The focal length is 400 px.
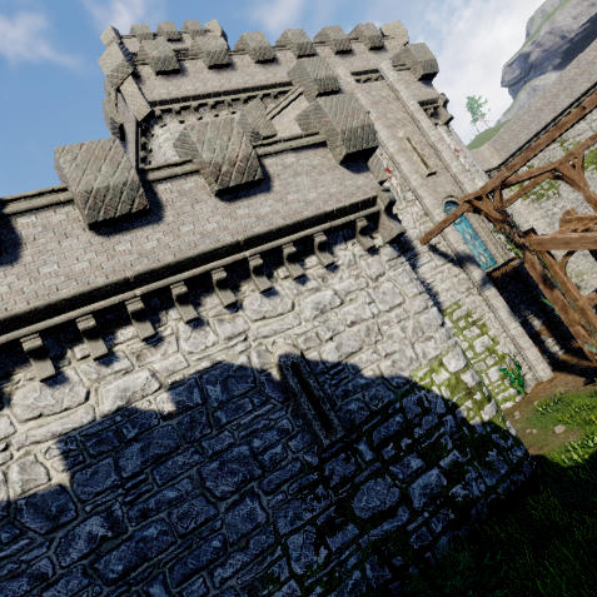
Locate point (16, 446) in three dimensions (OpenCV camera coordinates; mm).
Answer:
(-5072, 2657, 6692)

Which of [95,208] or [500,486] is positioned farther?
[500,486]

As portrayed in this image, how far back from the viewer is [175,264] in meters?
8.69

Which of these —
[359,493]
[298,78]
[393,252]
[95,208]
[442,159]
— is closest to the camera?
[95,208]

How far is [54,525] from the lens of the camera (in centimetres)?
645

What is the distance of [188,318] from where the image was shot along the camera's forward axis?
339 inches

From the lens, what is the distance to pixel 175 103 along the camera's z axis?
20.5 m

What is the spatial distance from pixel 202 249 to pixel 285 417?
4212 mm

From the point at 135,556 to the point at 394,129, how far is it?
2058 cm

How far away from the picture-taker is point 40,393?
7.16 metres

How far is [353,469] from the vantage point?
29.0ft

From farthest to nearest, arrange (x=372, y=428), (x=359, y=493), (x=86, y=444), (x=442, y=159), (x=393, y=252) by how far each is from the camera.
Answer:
(x=442, y=159) > (x=393, y=252) > (x=372, y=428) > (x=359, y=493) > (x=86, y=444)

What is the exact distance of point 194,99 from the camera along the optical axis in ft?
69.1

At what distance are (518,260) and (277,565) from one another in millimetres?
17466

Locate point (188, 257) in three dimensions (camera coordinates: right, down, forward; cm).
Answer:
(-249, -90, 883)

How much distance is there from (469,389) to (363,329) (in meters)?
3.35

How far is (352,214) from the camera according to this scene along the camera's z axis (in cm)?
1142

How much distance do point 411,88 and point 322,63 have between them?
214 inches

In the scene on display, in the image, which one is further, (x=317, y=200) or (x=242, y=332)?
(x=317, y=200)

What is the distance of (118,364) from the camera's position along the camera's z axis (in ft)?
25.9

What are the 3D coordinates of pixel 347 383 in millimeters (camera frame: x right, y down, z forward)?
(1138, 2069, 9655)

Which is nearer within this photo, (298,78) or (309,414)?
(309,414)

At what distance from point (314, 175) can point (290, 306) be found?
385 centimetres
